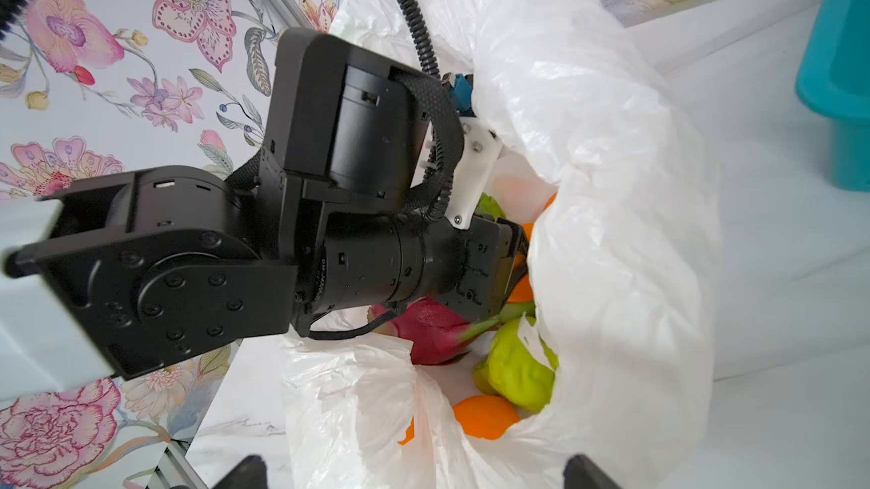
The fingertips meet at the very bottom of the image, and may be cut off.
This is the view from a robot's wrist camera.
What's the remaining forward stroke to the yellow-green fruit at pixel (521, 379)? 13.2 centimetres.
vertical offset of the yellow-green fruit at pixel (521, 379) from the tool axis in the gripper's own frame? Down by 8.6 centimetres.
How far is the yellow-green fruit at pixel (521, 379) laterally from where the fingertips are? Right by 8.6 centimetres.
